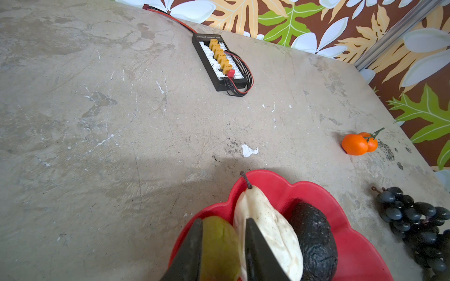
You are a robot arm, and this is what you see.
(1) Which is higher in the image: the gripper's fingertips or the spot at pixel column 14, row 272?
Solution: the gripper's fingertips
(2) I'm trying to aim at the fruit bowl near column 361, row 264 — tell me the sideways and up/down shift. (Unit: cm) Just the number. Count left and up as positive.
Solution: (-16.2, -11.8)
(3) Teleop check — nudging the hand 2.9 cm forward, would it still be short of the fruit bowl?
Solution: yes
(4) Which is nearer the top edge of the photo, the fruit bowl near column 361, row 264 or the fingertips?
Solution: the fingertips
